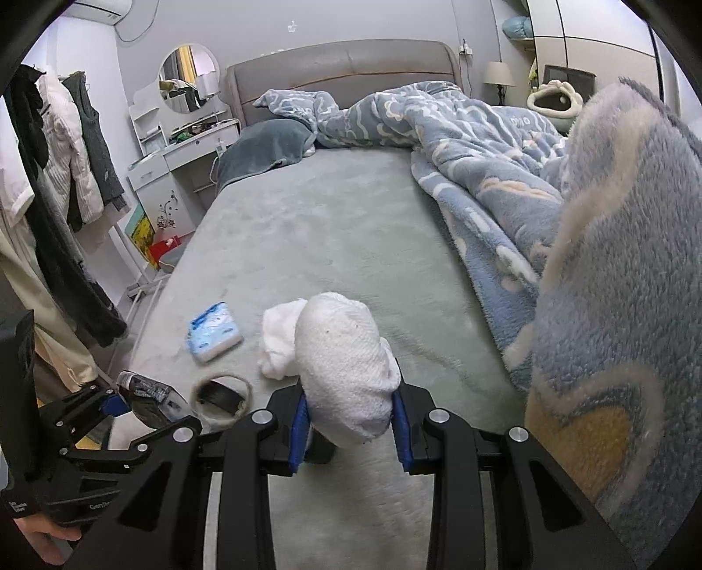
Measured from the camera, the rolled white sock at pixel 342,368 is 0.094m away.
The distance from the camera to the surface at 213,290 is 0.354m.
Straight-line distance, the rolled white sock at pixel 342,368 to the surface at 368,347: 0.013m.
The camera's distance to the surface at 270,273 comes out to 0.357m.
